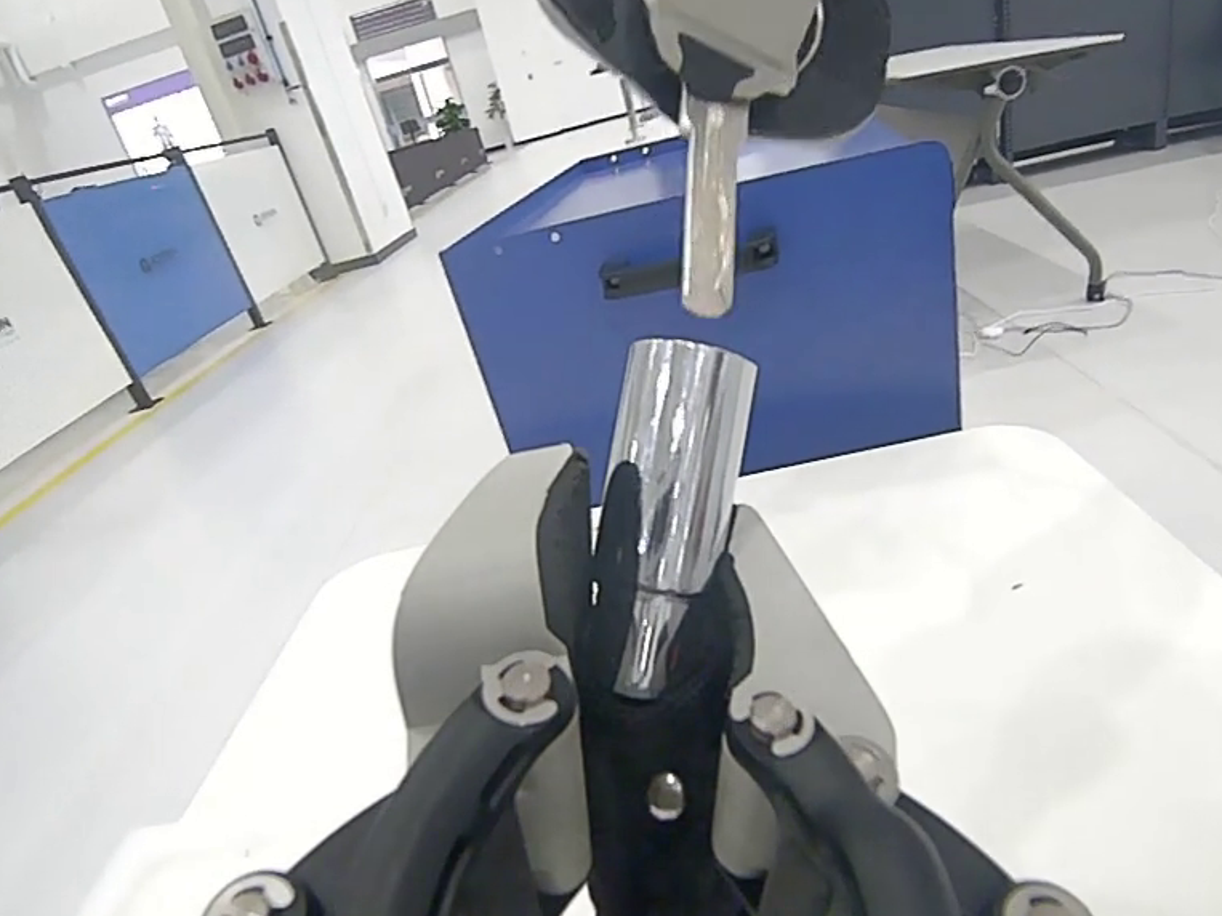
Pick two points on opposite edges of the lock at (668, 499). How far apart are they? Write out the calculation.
True size ≈ 5.3 cm
Edge pixels: (633, 694), (697, 341)
Size in pixels = √((697 - 633)² + (694 - 341)²) = 359 px
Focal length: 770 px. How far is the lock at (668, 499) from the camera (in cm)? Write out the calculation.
Distance from the camera = focal length × true size / size in pixels = 770 × 5.3 / 359 = 11.4 cm
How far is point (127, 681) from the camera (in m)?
1.733
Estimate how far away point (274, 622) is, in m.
1.813
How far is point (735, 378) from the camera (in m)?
0.118
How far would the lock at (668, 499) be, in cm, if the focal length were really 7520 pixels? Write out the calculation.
Distance from the camera = focal length × true size / size in pixels = 7520 × 5.3 / 359 = 111.0 cm
